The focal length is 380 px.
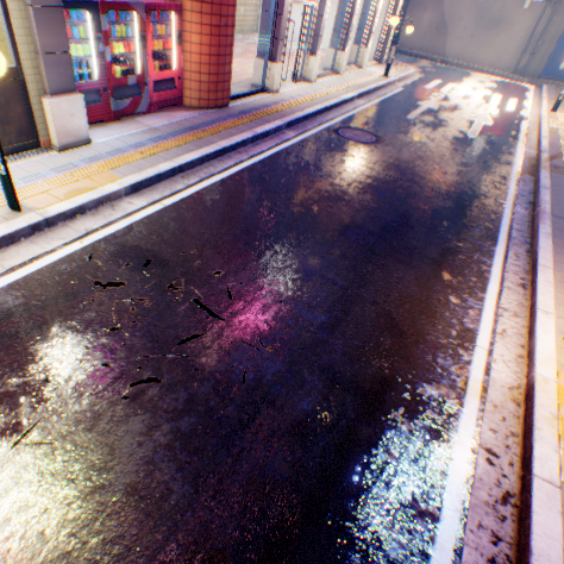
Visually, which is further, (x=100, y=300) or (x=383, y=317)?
(x=383, y=317)

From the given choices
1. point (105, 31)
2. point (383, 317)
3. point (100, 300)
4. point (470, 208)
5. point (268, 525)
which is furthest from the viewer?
point (470, 208)

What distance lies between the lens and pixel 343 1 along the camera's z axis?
50.8 ft

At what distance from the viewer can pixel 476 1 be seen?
1025 inches

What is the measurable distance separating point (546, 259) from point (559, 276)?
0.47 m

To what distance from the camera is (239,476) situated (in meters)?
3.04

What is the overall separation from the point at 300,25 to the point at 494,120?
12431 mm

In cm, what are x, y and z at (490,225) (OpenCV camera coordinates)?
(411, -108, 777)

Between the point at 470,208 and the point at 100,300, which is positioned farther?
the point at 470,208

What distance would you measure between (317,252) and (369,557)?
4.05m

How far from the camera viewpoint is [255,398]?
3667mm

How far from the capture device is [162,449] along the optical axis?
3105 mm

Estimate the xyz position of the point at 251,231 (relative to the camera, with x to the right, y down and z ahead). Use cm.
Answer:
(-50, -78, 612)

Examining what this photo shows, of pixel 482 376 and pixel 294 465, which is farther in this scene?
pixel 482 376

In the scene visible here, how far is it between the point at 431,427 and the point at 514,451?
80 centimetres

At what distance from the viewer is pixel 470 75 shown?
81.7 ft

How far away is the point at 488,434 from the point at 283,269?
123 inches

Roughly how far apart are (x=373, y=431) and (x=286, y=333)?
1.43 metres

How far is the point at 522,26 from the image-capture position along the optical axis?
83.8 ft

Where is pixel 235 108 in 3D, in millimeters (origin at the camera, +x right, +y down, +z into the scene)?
(-1296, -4633, 10558)

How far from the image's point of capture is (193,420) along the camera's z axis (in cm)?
336

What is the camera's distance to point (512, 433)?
3.84 m

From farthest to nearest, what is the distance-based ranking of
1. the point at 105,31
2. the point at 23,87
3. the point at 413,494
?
the point at 105,31, the point at 23,87, the point at 413,494
